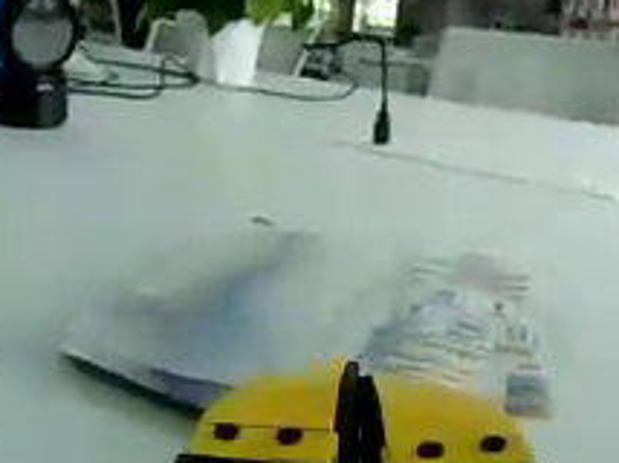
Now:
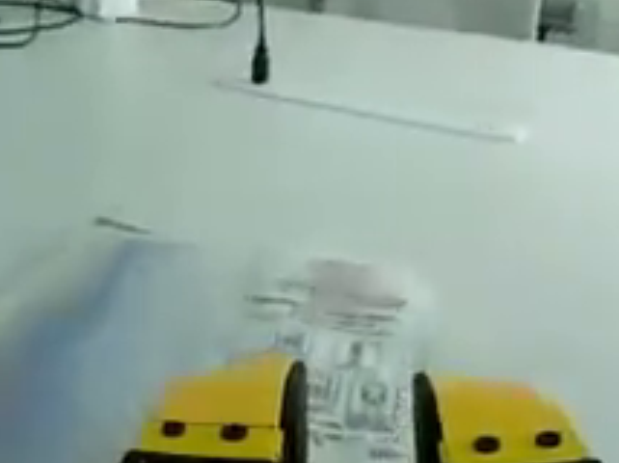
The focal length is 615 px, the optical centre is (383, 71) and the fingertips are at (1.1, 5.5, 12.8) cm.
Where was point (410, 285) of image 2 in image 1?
[513, 311]
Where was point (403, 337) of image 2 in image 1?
[505, 351]
